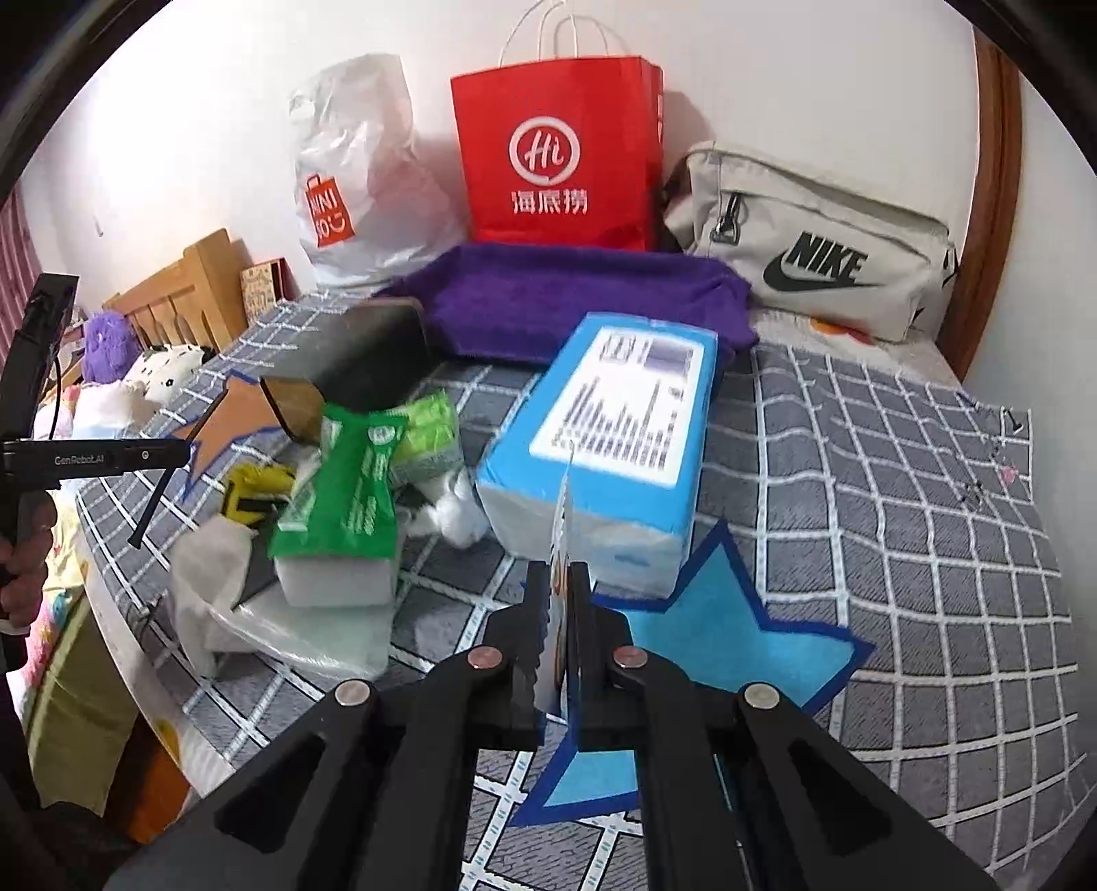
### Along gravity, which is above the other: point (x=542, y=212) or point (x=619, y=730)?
It's point (x=619, y=730).

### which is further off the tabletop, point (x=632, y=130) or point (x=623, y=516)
It's point (x=632, y=130).

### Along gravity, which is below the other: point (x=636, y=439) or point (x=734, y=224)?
It's point (x=636, y=439).

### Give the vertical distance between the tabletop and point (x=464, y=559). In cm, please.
Its height is 0.0 cm.

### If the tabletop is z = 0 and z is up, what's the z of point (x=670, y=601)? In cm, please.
Its height is 0.0 cm.

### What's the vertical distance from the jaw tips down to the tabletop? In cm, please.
The tips are 6.2 cm up.

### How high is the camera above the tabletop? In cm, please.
It's 18.1 cm up.

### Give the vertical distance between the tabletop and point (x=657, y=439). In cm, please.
It's 5.6 cm up.

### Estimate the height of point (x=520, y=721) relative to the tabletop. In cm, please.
Its height is 9.8 cm.

